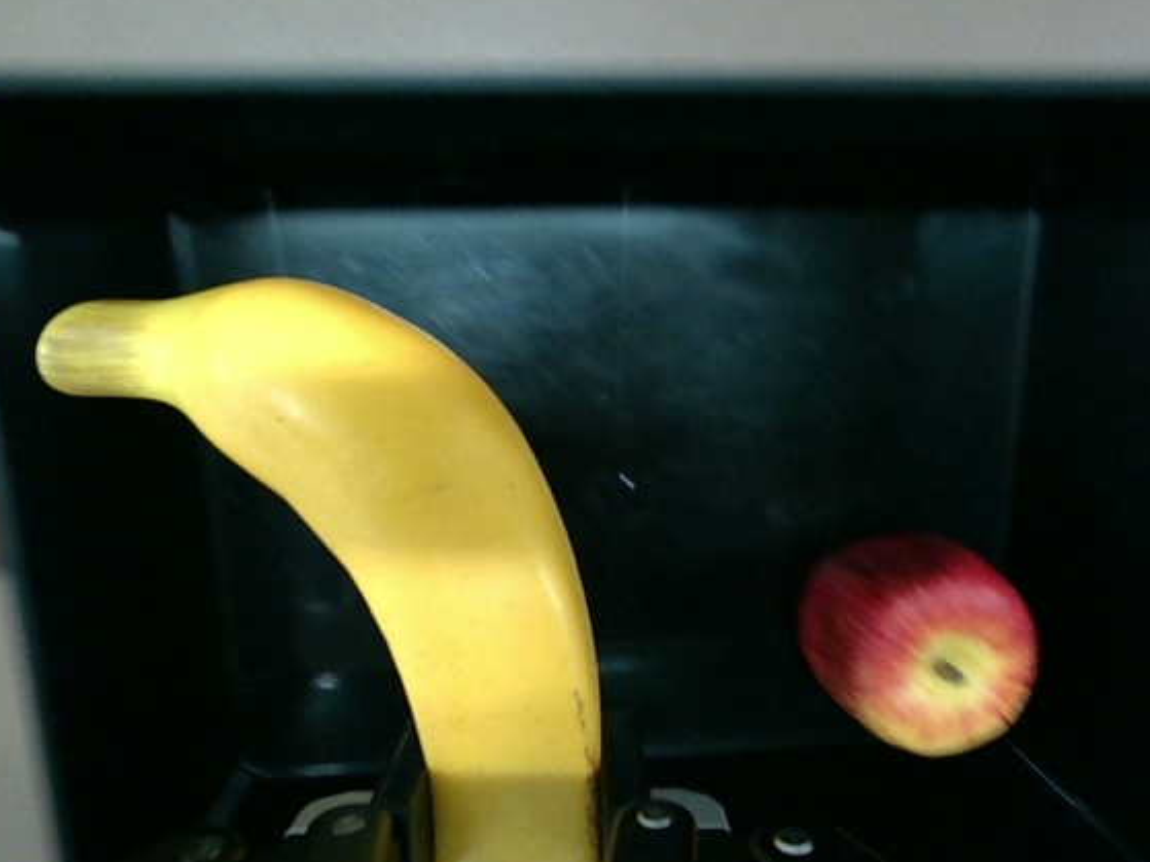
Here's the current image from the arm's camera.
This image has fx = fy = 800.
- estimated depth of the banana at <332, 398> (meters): 0.122
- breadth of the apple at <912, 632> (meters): 0.078
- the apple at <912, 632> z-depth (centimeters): 24.4
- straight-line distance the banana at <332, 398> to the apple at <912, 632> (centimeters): 19.7
